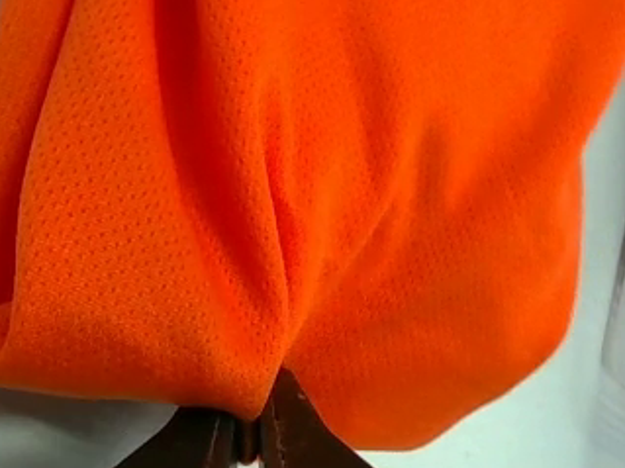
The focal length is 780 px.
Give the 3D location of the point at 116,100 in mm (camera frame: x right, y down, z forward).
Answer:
(-27, -18, 106)

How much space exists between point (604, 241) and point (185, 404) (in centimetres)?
34.7

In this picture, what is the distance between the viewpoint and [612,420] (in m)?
0.475

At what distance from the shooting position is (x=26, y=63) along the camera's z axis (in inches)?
4.24

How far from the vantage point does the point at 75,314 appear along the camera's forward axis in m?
0.097

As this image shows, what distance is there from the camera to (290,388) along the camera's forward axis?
0.402ft

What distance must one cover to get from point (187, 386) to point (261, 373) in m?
0.011

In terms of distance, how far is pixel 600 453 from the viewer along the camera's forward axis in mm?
456

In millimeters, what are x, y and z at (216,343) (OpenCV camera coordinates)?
(-13, 15, 105)

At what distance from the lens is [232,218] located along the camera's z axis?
0.361 feet

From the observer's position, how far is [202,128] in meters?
0.111

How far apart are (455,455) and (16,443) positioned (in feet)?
0.614

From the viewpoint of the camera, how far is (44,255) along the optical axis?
9.7cm

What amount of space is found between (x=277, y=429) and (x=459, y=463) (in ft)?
0.625

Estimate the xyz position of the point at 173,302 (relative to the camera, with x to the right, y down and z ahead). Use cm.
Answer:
(-1.9, 0.9, 10.3)

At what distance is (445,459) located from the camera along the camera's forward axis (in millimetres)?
266
